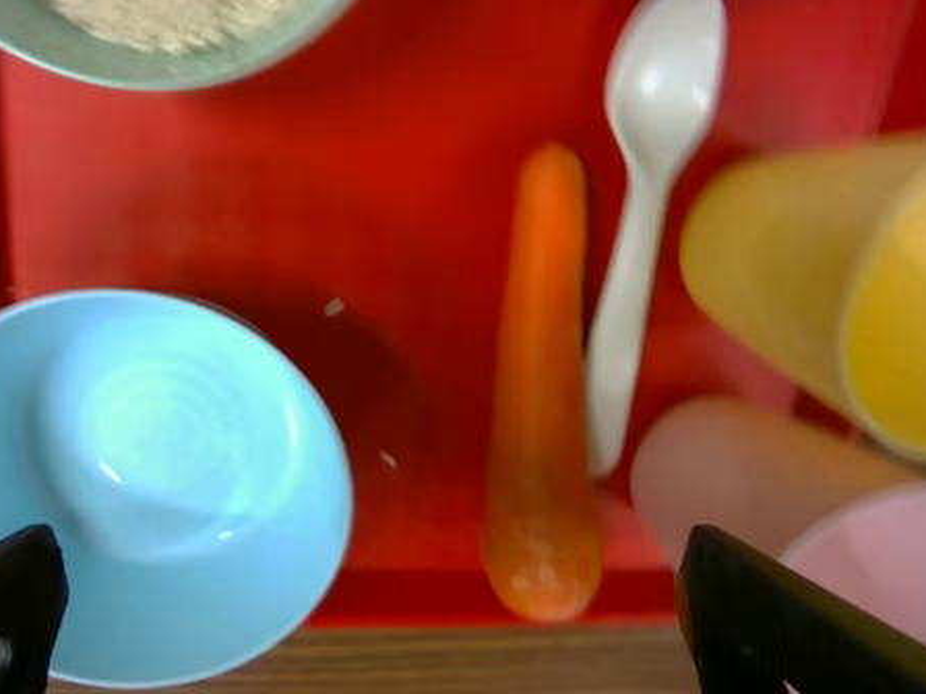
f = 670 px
(1) In the camera image, if the gripper moves a little to the left, is it moving toward or away from the carrot at pixel column 544, row 548?
Solution: away from
(2) With y measured upward from the image's bottom edge, which of the spoon at pixel column 668, row 67 or the carrot at pixel column 544, row 548 comes first when sorting by y descending?
Solution: the spoon
